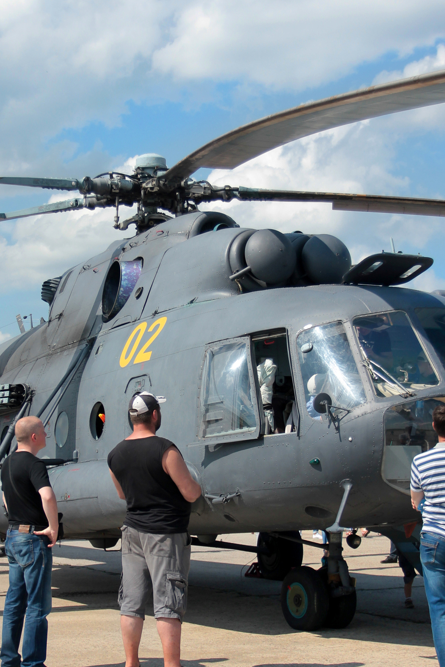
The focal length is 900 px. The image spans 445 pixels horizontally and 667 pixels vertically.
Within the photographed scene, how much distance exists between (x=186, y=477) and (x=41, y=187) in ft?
15.5

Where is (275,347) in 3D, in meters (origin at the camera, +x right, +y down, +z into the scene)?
(0.43, 0.11, 7.33)

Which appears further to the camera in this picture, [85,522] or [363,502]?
[85,522]

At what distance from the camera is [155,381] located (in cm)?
814

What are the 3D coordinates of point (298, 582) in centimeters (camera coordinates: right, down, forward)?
(64, 210, 757)

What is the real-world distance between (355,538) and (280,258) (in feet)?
8.23

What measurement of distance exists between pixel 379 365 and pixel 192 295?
2204mm

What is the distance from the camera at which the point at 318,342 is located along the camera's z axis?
7.03 meters

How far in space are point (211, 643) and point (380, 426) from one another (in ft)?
7.47

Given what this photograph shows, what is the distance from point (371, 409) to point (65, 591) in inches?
222

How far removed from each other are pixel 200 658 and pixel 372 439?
2.05 m

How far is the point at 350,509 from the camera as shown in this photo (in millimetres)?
6598

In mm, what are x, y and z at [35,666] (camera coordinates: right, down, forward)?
(-1238, 2215, 5824)

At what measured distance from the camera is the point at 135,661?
577 cm

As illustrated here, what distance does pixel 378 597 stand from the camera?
952 cm

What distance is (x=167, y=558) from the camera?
224 inches

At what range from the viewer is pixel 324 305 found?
23.6 ft

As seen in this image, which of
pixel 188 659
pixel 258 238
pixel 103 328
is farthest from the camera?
pixel 103 328

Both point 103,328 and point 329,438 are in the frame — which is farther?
point 103,328

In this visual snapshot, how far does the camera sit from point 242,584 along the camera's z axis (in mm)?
10657

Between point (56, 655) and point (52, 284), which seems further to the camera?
point (52, 284)

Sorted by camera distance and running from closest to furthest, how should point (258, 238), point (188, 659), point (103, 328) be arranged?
point (188, 659), point (258, 238), point (103, 328)

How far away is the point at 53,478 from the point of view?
29.3 feet
